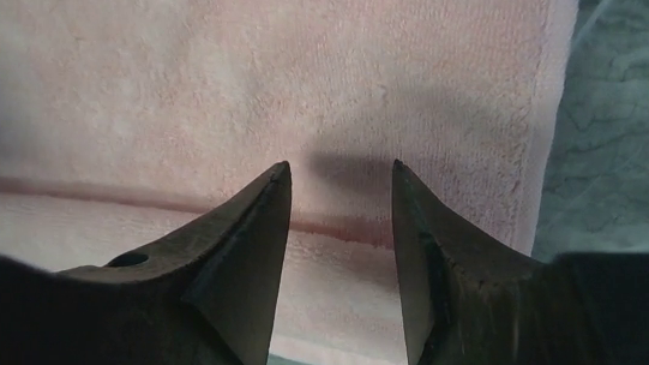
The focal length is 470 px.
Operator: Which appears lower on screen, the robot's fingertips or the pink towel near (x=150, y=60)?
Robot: the robot's fingertips
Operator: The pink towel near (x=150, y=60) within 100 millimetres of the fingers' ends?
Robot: yes
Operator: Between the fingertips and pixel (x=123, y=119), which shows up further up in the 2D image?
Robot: pixel (x=123, y=119)
